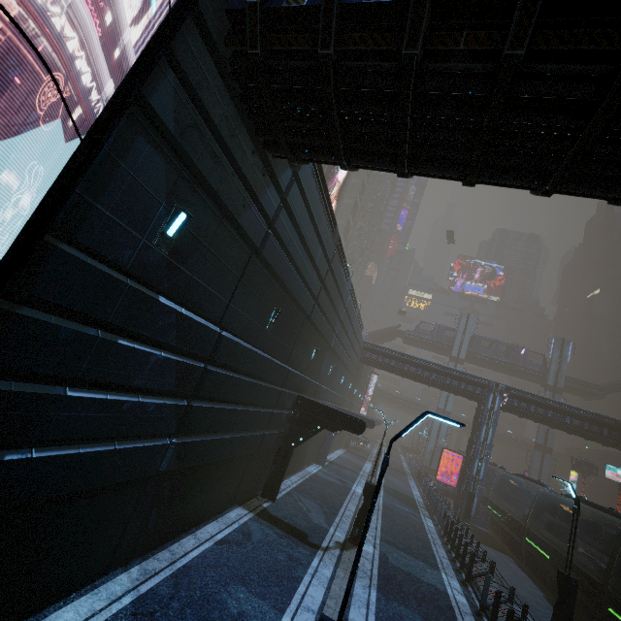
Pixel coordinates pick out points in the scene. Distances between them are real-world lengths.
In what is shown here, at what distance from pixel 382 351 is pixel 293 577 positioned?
79.8 feet

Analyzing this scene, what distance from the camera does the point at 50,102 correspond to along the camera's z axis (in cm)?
374

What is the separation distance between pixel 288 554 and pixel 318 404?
6120 mm

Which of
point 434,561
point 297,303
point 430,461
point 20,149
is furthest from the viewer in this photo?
point 430,461

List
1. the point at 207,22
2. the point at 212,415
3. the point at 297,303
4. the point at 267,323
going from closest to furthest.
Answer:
the point at 207,22 < the point at 212,415 < the point at 267,323 < the point at 297,303

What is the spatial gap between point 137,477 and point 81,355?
351 centimetres

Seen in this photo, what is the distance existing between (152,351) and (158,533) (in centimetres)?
565

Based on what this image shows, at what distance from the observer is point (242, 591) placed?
8008mm

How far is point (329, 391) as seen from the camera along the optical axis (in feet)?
75.2

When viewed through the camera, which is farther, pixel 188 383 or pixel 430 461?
pixel 430 461

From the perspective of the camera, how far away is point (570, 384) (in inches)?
1912

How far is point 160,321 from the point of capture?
6.01 metres

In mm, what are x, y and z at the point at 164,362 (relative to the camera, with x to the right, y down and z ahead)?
(-3013, 1071, 6406)

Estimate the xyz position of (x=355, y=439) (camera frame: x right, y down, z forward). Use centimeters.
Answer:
(629, 1792, 4328)

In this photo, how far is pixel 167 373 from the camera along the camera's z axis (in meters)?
6.57

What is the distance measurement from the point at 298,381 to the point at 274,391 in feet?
9.21

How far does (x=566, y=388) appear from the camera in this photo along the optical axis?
50.0 meters

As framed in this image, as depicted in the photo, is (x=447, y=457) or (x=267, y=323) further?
(x=447, y=457)

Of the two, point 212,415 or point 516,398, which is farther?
point 516,398

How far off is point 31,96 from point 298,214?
23.8ft

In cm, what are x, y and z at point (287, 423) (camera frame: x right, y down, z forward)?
(-112, 557, 1530)

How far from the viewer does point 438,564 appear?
1473cm

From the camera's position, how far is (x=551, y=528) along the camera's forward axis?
20125 mm
